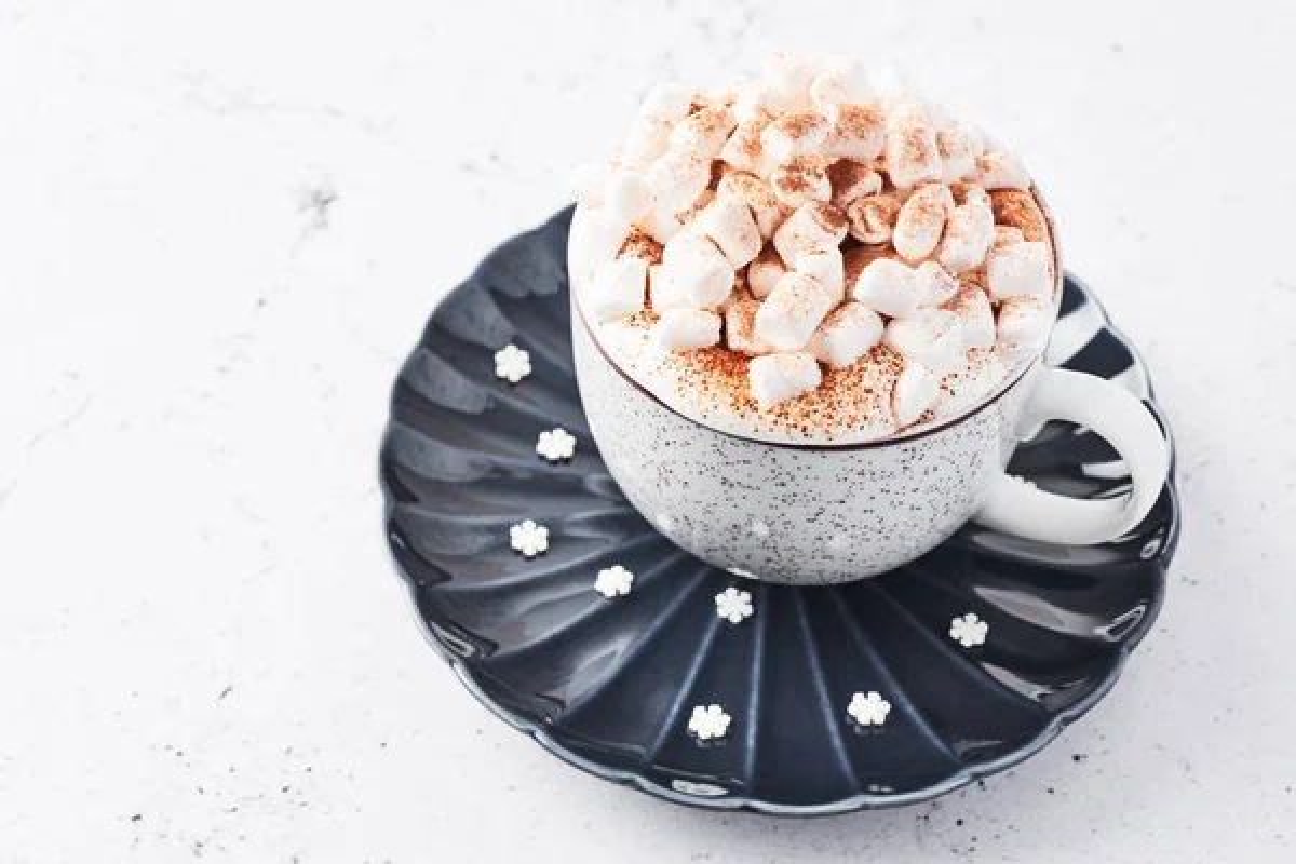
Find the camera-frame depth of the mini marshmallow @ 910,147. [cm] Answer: 51.6 centimetres
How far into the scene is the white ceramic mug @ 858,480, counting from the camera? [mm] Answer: 511 millimetres
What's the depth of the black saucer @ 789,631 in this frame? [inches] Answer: 21.5 inches
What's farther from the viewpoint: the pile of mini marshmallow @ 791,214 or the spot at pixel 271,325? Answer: the spot at pixel 271,325
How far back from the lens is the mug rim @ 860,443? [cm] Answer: 50.2 centimetres
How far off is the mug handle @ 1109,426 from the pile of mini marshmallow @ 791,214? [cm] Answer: 7.8 centimetres
